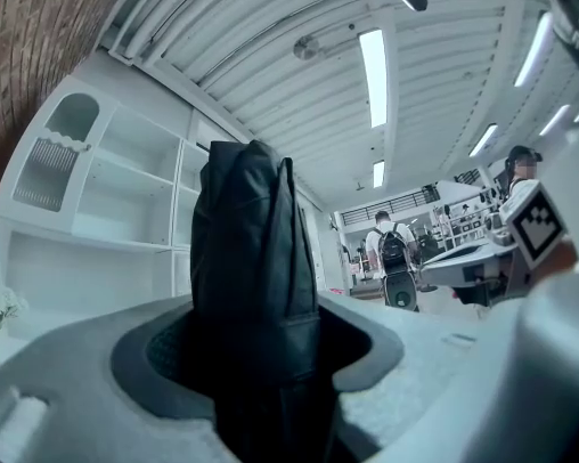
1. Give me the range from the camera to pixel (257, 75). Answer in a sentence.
The camera is 125.0 centimeters from pixel (257, 75).
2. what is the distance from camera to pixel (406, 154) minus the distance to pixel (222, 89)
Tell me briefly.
Roughly 179.2 centimeters.
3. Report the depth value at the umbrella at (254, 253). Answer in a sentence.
It's roughly 7.9 centimeters from the lens.
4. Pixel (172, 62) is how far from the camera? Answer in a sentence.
It's roughly 85.2 centimeters from the lens.
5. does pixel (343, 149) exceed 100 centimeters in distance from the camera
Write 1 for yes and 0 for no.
1
